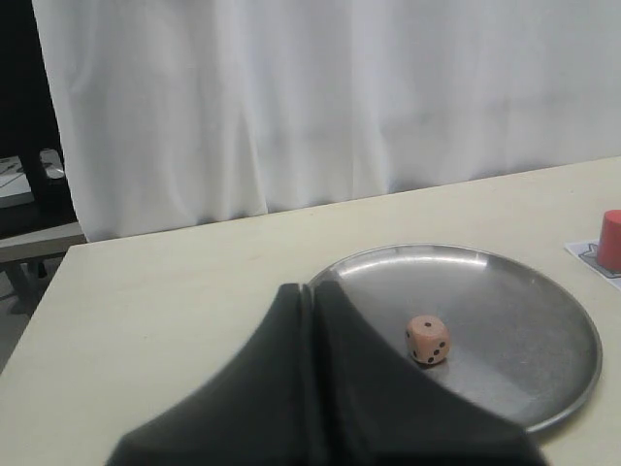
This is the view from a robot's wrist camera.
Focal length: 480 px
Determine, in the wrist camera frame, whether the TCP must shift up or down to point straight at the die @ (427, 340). Down
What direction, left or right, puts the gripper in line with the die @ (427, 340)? Right
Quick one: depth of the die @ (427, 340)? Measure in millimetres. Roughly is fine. Around 376 mm
